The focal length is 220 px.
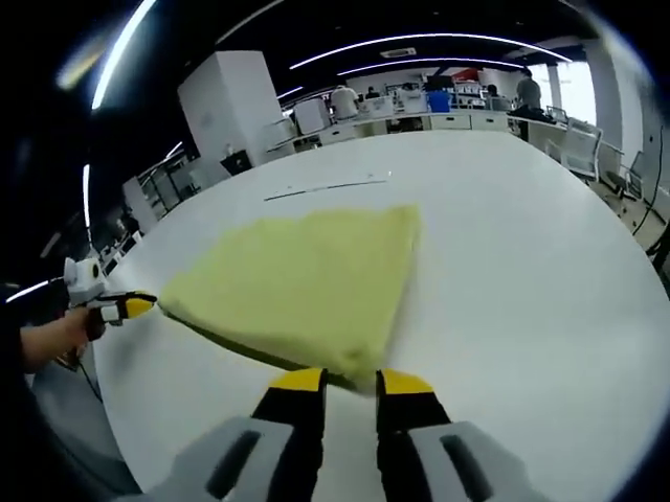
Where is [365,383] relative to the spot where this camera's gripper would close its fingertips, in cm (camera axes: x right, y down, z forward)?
(0.1, 1.8, -0.3)

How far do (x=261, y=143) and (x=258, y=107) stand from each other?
60.5 cm

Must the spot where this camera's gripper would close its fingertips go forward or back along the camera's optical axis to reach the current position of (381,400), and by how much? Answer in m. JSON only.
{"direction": "back", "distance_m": 0.048}

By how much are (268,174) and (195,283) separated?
0.66 meters

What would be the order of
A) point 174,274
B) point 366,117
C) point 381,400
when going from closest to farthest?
point 381,400 < point 174,274 < point 366,117

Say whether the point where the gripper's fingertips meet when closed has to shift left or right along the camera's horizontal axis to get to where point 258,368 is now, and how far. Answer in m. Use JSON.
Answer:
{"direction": "left", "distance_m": 0.082}

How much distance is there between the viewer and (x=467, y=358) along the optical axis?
11.7cm

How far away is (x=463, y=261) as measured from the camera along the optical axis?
18.0 centimetres

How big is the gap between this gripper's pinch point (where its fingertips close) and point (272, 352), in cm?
7.2

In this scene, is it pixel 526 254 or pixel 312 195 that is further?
pixel 312 195

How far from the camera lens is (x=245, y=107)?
6.908ft

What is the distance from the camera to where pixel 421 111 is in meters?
1.73

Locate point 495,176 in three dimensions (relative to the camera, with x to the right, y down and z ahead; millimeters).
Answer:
(263, -161, 301)

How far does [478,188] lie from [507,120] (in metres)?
2.17

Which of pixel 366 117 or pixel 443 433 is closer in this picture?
pixel 443 433

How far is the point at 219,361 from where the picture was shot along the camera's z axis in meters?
0.17

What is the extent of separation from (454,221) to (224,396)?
290 mm

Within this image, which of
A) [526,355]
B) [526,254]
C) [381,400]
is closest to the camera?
[381,400]

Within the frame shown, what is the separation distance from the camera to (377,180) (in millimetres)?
390

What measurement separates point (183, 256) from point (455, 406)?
538mm

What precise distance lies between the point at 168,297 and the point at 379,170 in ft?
1.50

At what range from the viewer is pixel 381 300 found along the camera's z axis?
16.0cm

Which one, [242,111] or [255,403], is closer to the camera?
[255,403]

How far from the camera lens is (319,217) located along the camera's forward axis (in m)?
0.31

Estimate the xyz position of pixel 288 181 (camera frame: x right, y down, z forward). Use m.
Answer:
(-0.164, -0.241, 0.573)

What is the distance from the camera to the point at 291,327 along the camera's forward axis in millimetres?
159

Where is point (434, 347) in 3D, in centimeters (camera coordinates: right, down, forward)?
(5.8, 5.3, 13.1)
